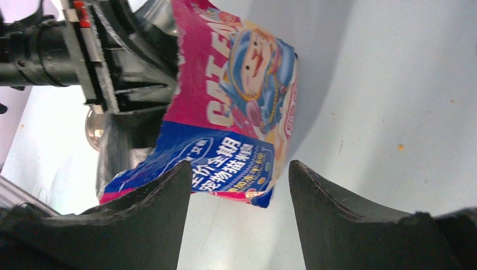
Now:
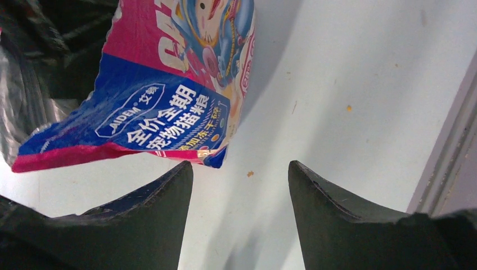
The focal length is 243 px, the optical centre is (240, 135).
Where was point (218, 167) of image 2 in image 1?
[265, 206]
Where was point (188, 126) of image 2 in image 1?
[234, 171]
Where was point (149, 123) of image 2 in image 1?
[201, 169]
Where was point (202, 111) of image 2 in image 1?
[247, 158]
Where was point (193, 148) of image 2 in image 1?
[241, 190]
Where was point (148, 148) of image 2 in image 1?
[200, 189]
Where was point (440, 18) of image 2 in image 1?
out of view
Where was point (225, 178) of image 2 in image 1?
[272, 217]
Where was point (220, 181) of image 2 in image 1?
[267, 221]
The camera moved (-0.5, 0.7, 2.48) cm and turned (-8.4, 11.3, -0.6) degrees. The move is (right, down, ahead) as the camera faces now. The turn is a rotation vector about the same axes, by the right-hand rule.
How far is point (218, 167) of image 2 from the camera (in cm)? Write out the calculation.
In image 1: (265, 206)
Lens distortion: small
With the camera's turn undone = (265, 206) rotated by (8.4, -11.3, 0.6) degrees = (216, 169)
Shift in x = 216 − 218 = -2 px, too small to triangulate
Estimated depth ≈ 43.8 cm
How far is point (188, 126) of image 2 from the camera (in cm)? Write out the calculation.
In image 1: (234, 171)
Lens distortion: small
With the camera's turn undone = (234, 171) rotated by (8.4, -11.3, 0.6) degrees = (185, 135)
Shift in y = 135 − 126 = 9 px, too small to triangulate
Estimated depth ≈ 23.2 cm
